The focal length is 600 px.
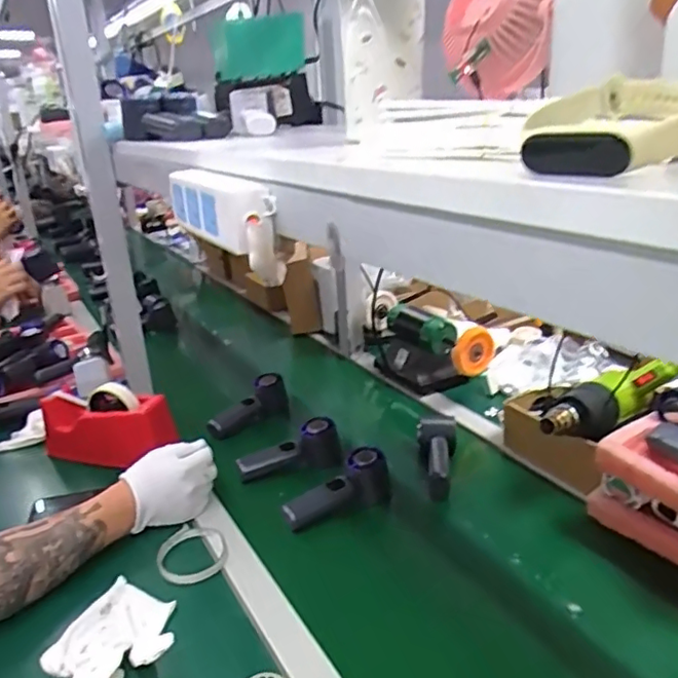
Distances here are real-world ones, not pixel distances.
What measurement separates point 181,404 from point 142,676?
3.247ft

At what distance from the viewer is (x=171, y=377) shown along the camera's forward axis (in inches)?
59.24

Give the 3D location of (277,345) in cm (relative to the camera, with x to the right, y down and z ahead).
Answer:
(-14.6, 1.6, 143.4)

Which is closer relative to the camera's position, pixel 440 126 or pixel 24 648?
pixel 440 126

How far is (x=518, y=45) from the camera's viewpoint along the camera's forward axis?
2.126ft

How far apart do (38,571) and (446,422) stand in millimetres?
548

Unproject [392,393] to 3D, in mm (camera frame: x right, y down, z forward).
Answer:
(104, 106, 1162)

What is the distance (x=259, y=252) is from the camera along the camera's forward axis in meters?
0.456

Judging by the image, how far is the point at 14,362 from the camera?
107.8 cm

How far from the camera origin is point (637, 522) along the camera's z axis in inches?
27.12

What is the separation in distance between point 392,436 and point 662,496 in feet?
1.806

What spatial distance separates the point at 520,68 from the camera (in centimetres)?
64.9

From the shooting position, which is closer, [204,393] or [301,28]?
[301,28]

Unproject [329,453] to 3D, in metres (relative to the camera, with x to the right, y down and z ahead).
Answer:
(-0.014, 0.161, 0.844)

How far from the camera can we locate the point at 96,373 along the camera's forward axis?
1.046 meters

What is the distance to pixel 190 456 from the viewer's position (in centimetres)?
76.3

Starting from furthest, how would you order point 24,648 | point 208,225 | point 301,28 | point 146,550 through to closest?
point 301,28, point 146,550, point 24,648, point 208,225

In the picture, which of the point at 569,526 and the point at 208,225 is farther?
the point at 569,526

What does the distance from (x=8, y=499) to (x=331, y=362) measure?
638 mm

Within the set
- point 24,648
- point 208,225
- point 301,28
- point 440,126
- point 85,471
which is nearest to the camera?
point 440,126

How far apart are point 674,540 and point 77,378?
91.4 cm

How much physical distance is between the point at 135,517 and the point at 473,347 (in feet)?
1.827

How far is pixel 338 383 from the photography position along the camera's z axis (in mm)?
1263
